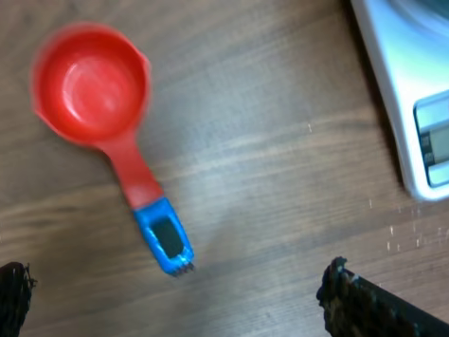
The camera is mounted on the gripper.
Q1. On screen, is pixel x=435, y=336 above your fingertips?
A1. No

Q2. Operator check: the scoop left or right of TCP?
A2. Left

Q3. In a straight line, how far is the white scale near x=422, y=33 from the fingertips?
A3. 20.1 centimeters

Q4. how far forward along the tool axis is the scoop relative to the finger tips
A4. 12.1 centimeters

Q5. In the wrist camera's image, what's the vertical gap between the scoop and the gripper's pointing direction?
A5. Up by 4.7 centimeters

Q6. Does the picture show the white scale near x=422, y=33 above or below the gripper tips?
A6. Above

